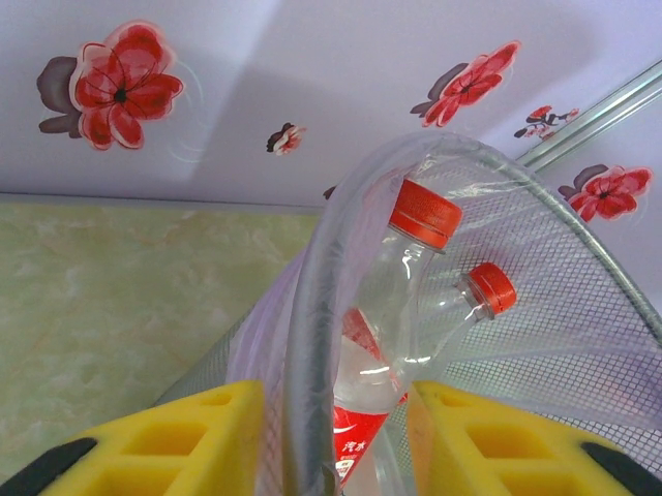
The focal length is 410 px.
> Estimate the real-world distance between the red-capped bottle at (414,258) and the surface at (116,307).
About 0.270 m.
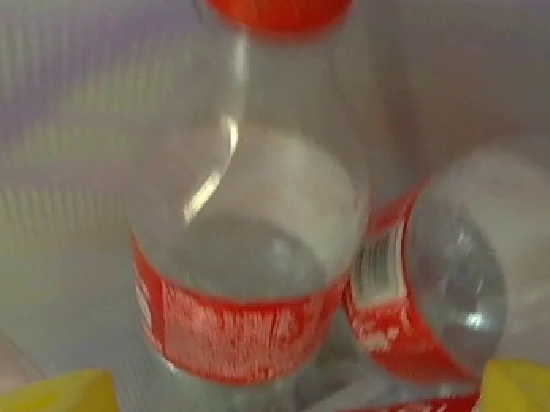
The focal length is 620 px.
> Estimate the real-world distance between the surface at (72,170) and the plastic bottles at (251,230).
About 0.060 m.
